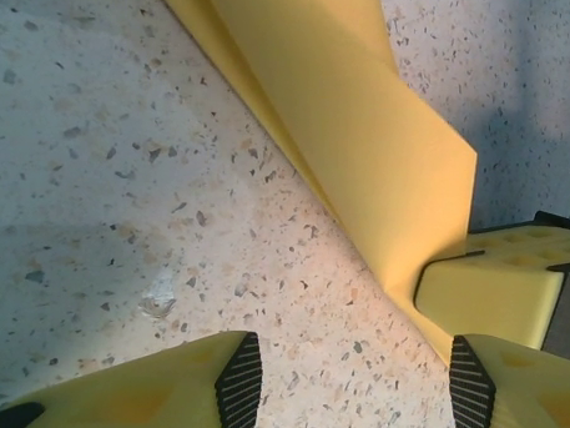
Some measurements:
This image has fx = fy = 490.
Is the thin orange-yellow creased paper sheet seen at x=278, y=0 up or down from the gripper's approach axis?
Up.
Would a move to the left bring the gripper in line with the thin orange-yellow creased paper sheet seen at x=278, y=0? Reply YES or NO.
YES.
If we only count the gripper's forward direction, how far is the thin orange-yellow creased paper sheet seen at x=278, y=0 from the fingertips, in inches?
1.8 inches.
